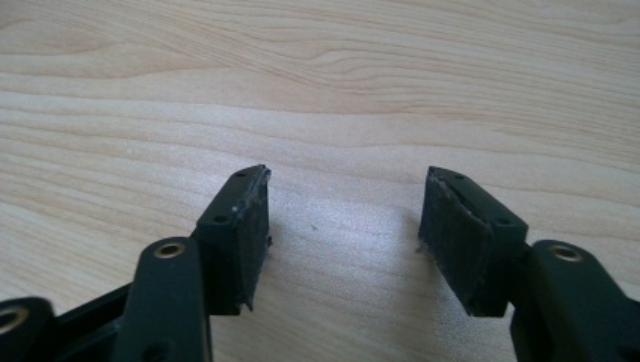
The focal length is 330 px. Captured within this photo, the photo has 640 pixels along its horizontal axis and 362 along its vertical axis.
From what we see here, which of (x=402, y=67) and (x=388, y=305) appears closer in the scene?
(x=388, y=305)

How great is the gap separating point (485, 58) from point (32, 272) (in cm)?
19.2

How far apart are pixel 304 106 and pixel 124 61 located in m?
0.086

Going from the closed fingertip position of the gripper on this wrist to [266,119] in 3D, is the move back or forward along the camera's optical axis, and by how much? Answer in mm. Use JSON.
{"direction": "forward", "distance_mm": 18}

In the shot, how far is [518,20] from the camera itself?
0.164 m

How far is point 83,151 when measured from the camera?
12.3 cm

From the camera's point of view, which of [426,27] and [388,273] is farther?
[426,27]

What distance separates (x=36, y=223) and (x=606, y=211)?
0.634 feet

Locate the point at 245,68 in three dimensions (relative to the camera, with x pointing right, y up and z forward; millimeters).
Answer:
(-33, 50, 145)

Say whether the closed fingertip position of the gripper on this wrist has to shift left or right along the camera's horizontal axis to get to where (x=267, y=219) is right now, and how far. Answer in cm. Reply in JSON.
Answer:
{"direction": "left", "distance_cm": 2.5}

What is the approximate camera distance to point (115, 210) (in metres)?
0.111

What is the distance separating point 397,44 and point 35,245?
16.2 centimetres

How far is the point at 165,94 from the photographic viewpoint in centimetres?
13.7

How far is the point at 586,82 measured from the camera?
0.143m

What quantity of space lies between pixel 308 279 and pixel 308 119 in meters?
0.063

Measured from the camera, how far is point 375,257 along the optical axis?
10.4 cm

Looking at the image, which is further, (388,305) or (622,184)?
(622,184)

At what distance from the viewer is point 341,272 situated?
102mm

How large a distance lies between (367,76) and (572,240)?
0.320 ft

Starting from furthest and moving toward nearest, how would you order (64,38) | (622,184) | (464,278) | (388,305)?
(64,38)
(622,184)
(388,305)
(464,278)

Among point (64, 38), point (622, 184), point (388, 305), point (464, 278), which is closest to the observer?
point (464, 278)

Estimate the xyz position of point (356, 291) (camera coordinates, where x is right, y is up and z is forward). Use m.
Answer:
(0.011, -0.034, 0.099)

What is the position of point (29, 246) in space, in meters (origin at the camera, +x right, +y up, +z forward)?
(-0.093, -0.021, 0.105)

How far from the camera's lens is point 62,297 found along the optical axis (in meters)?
0.097

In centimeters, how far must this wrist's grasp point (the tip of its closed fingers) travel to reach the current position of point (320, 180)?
1.2

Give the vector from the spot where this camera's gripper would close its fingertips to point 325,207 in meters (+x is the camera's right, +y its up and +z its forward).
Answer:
(-0.007, -0.003, 0.000)

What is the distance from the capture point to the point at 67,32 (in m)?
0.157
